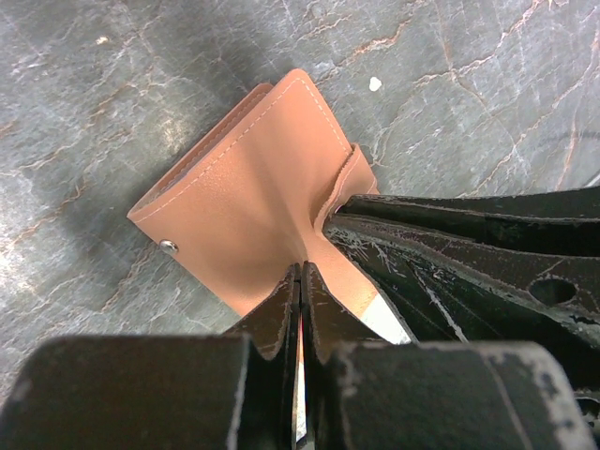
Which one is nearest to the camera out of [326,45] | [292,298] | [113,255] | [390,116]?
[292,298]

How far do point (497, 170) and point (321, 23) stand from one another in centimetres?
15.5

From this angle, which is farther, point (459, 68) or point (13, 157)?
point (459, 68)

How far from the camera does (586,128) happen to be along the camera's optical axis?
0.294 meters

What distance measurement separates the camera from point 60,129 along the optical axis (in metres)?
0.112

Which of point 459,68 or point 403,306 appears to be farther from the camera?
point 459,68

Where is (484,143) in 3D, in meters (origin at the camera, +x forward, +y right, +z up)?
(0.226, 0.111, 0.051)

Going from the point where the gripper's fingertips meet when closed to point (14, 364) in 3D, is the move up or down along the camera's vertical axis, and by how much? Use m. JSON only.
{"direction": "down", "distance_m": 0.025}

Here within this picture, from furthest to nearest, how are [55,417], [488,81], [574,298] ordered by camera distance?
[488,81]
[574,298]
[55,417]

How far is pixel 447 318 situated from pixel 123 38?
0.456 ft

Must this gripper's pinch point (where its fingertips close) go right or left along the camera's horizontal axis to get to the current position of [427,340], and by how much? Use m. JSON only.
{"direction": "right", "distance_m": 0.047}

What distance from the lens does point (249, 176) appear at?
132 mm

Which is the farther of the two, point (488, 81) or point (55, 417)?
point (488, 81)

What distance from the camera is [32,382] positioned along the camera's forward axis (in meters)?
0.031

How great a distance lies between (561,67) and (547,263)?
0.235m

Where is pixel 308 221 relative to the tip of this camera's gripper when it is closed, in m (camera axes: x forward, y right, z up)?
(0.002, 0.003, 0.021)

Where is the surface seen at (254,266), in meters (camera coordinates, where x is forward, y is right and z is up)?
(0.145, -0.020, -0.016)

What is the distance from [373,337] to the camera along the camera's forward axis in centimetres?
8.0

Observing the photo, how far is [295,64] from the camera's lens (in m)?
0.149

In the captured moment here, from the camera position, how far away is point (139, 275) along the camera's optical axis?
0.133m

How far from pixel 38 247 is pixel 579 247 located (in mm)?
160

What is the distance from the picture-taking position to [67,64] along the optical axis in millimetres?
110

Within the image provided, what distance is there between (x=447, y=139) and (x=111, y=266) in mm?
180

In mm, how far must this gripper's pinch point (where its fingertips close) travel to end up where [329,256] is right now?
19

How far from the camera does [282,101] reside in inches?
5.16

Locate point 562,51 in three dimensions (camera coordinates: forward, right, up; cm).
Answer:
(25.2, 17.9, 12.1)

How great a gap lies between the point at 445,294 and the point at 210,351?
10.2 centimetres
